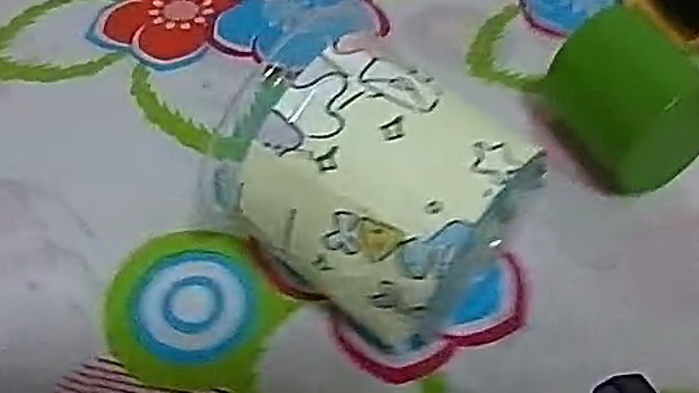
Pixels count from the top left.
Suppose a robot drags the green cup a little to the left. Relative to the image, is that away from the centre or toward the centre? toward the centre
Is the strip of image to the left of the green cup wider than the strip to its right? yes
